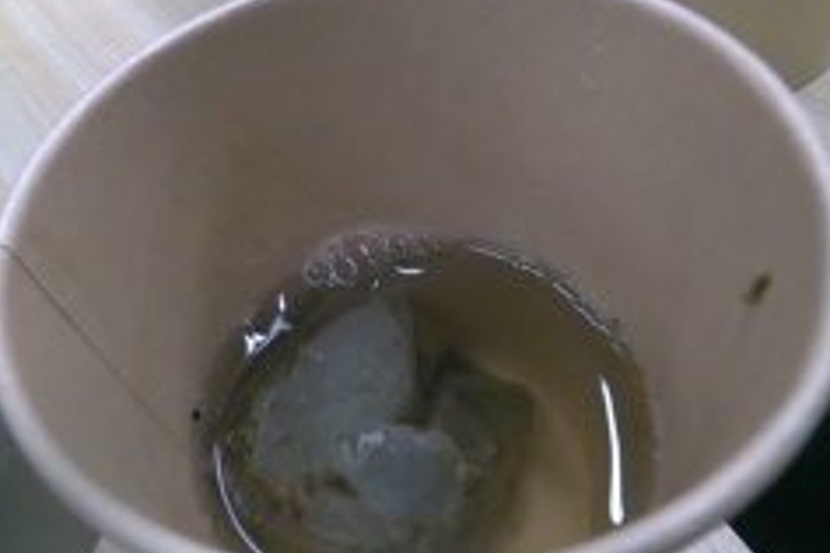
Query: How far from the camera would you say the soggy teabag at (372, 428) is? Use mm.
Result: About 88 mm.
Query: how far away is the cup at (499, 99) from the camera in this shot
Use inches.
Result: About 3.4 in.
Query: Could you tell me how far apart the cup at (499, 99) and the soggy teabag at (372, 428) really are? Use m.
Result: About 0.040 m.
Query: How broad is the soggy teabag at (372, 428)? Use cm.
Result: About 3.4 cm.
